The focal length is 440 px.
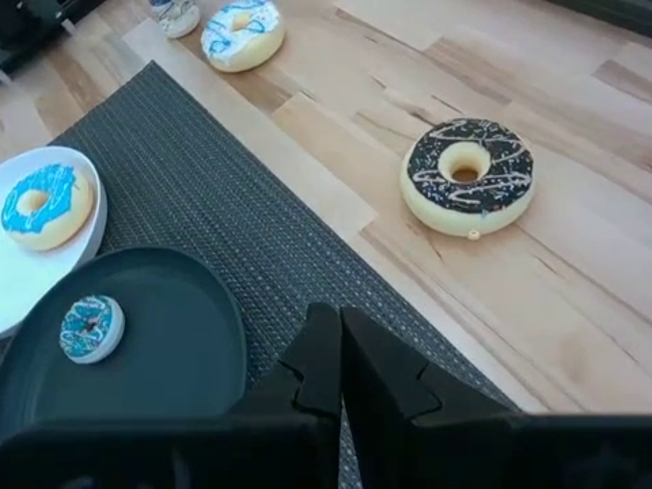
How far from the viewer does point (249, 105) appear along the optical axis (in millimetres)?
403

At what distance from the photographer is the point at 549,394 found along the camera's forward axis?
239 mm

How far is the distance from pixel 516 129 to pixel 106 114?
0.395 meters

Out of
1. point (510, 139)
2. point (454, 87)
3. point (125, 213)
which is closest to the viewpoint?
point (510, 139)

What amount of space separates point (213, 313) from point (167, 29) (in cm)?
35.3

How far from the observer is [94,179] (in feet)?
1.242

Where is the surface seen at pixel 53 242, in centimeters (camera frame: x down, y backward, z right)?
(-0.2, -35.5, -22.9)

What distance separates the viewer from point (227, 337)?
0.282 metres

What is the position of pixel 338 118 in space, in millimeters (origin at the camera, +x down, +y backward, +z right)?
(-104, -368, 10)

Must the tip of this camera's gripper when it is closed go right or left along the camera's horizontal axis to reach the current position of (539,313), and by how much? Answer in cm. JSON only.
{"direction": "right", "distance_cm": 11.8}

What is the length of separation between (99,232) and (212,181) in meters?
0.104

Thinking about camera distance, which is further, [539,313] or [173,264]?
[173,264]

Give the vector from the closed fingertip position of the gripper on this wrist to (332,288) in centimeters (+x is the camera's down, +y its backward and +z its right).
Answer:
(1.0, -18.8, 0.0)

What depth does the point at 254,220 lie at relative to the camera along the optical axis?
340 mm

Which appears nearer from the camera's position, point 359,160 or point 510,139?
point 510,139

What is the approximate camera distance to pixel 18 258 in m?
0.378

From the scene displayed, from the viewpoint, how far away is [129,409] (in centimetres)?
28.2

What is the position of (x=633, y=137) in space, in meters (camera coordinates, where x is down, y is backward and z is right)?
(-0.068, -0.295, 0.197)

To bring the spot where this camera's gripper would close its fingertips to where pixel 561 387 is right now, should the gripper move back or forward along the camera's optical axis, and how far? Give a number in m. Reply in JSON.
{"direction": "forward", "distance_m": 0.130}

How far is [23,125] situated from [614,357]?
0.593m

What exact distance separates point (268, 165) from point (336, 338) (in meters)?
0.294

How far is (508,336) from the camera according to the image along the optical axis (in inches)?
10.13

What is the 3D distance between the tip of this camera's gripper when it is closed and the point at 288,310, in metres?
0.192

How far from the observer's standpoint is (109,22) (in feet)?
1.787

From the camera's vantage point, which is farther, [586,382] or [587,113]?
[587,113]

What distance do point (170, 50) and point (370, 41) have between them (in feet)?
0.742

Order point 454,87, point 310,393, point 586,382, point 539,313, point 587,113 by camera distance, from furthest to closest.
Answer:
point 454,87
point 587,113
point 539,313
point 586,382
point 310,393
